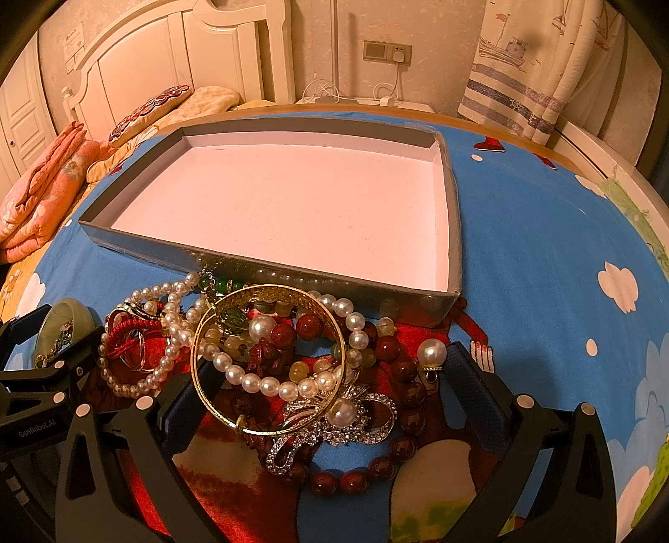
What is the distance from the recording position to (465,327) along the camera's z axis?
118mm

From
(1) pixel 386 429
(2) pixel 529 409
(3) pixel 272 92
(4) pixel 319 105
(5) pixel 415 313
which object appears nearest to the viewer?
(2) pixel 529 409

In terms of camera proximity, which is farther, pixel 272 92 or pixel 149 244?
pixel 272 92

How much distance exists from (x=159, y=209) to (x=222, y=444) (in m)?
0.190

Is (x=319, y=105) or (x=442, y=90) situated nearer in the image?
(x=319, y=105)

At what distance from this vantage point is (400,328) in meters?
0.118

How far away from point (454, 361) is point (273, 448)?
0.078 meters

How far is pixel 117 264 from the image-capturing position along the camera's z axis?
0.484 feet

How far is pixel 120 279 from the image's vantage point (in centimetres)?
13.9

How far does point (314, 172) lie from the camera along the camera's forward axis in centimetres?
19.7

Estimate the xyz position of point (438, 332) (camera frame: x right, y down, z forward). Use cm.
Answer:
(5.1, 3.0, 11.6)

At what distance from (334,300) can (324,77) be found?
1009 millimetres

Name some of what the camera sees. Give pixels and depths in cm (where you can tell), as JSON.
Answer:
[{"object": "red cord bracelet", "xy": [126, 335]}, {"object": "rhinestone brooch", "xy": [360, 430], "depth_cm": 8.5}, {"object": "gold bangle", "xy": [266, 293]}, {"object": "wooden table", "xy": [377, 109], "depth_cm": 30.6}, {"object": "grey box", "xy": [147, 251], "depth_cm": 13.3}, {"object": "curtain", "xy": [544, 63]}]

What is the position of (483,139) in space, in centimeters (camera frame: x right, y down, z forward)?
(19.0, -17.0, 25.8)

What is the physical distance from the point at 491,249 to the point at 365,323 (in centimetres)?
10.7

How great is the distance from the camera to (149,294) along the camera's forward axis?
0.120 meters

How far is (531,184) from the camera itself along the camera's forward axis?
20.3 cm

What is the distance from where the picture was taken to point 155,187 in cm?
20.4
